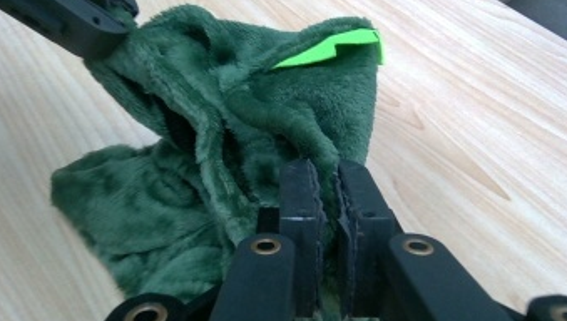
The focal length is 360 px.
The cloth located at (188, 174) and pixel (20, 186) sit about 4.4 inches from each other.
The distance from the camera to pixel (204, 152) is 4.5 inches.
The depth of the cloth located at (188, 174) minus the depth of pixel (377, 216) comes out to 4.6 inches.
